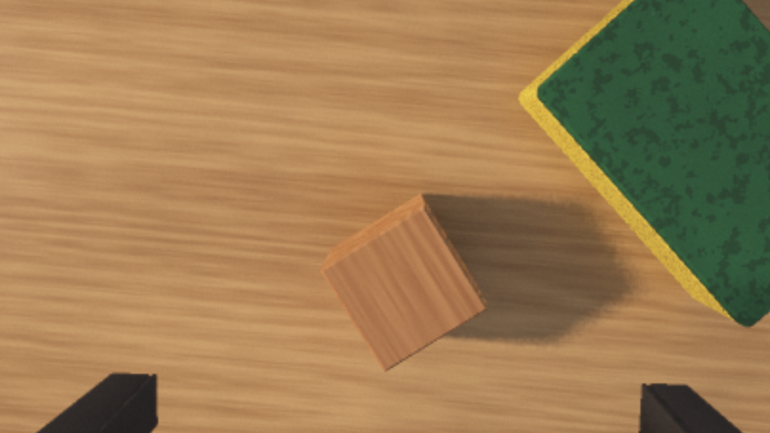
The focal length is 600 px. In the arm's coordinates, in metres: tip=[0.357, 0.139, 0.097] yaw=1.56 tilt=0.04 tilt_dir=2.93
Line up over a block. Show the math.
Block: pixel (403, 283)
Spot straight below the gripper: (399, 283)
Offset right in the image ~ 0.001 m
Offset up in the image ~ 0.000 m
Image right, in the arm's axes = (cos(yaw), sin(yaw)) = (cos(1.56), sin(1.56)) = (0.011, 1.000)
Image up, in the arm's axes = (-sin(yaw), cos(yaw)) = (-1.000, 0.011)
Move = offset right * image right + offset up * image up = 0.001 * (0.011, 1.000) + 0.000 * (-1.000, 0.011) = (0.000, 0.001) m
New position = tip + move = (0.357, 0.139) + (0.000, 0.001) = (0.357, 0.140) m
Distance to move = sqrt(0.000**2 + 0.001**2) = 0.001 m
Lined up before moving (within 0.02 m)? 0.001 < 0.02, so yes
